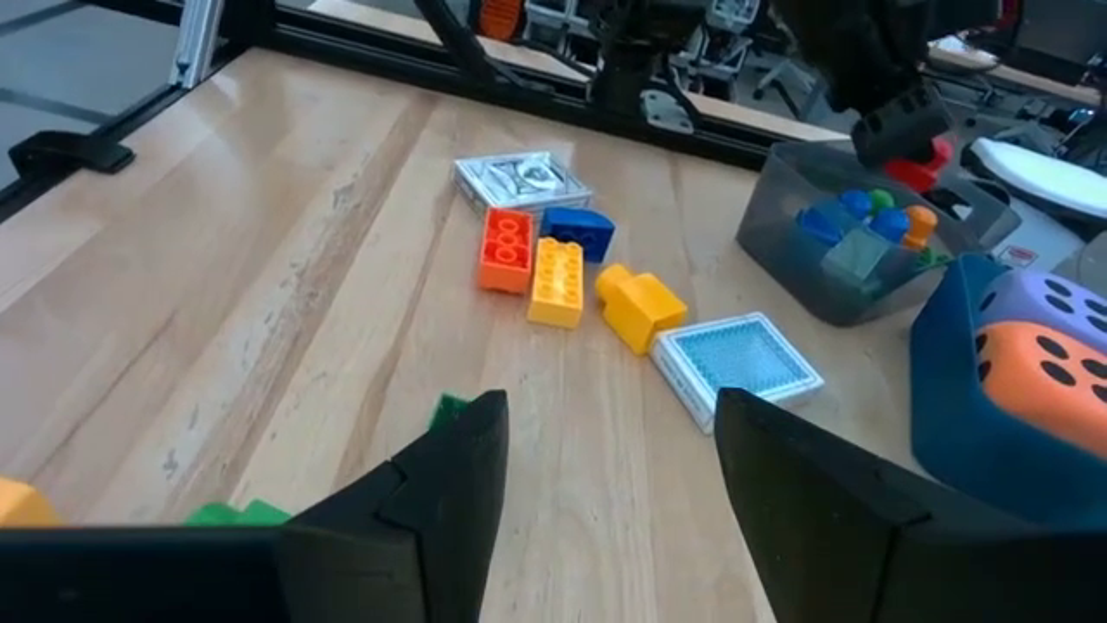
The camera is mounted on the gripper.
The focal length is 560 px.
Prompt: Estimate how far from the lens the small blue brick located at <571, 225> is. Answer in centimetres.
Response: 38.5 cm

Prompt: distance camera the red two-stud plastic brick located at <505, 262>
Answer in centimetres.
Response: 35.4 cm

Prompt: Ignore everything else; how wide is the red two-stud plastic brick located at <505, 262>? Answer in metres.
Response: 0.034 m

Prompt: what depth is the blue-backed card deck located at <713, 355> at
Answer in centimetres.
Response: 34.2 cm

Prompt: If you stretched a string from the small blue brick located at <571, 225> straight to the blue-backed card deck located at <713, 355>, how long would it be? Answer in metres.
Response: 0.128 m

